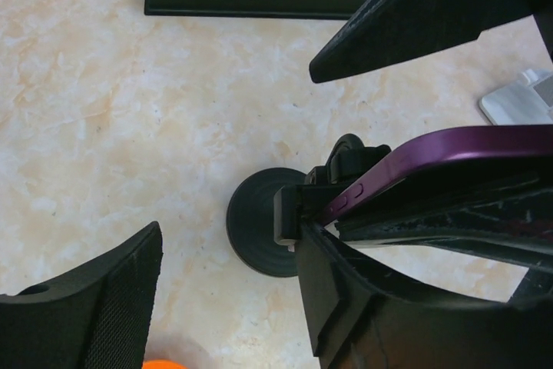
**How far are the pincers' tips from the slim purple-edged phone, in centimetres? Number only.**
9.7

